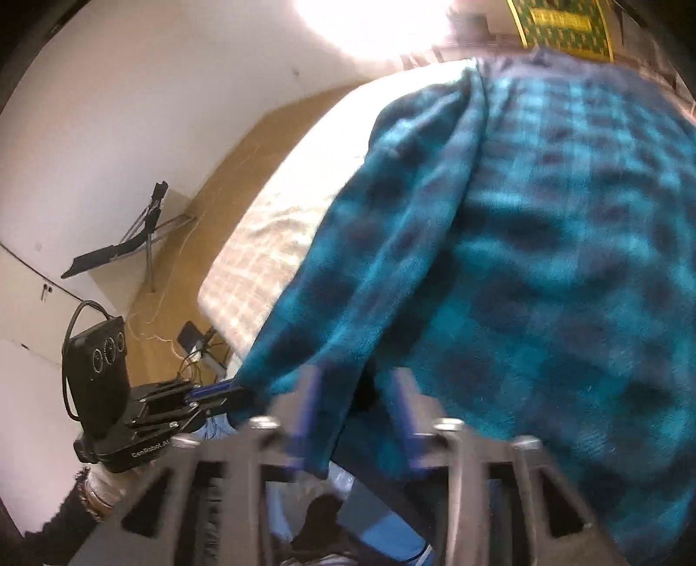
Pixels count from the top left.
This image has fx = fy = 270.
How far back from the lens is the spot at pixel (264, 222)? 34.8 centimetres.
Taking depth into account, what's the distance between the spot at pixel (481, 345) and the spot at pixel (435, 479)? 9.0 centimetres.
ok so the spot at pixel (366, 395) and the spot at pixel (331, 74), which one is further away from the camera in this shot The spot at pixel (331, 74).
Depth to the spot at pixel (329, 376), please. 15.7 centimetres.
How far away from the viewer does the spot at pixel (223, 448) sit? 6.1 centimetres.
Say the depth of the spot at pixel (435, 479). 6.2 centimetres.
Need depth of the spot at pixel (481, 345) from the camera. 13.4 centimetres.
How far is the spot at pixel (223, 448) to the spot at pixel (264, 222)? 33.5 centimetres.
